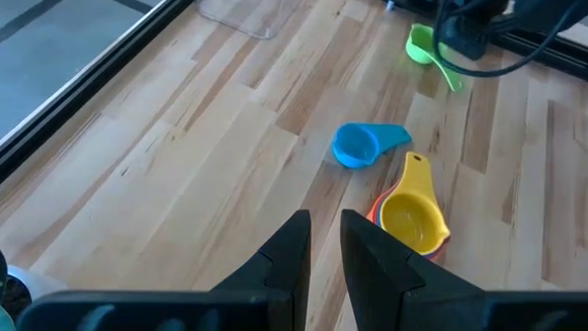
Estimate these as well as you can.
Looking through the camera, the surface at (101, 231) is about 14.3 in away.
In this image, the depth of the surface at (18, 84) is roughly 56.0 in.
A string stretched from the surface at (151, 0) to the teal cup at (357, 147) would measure 73.0 in.
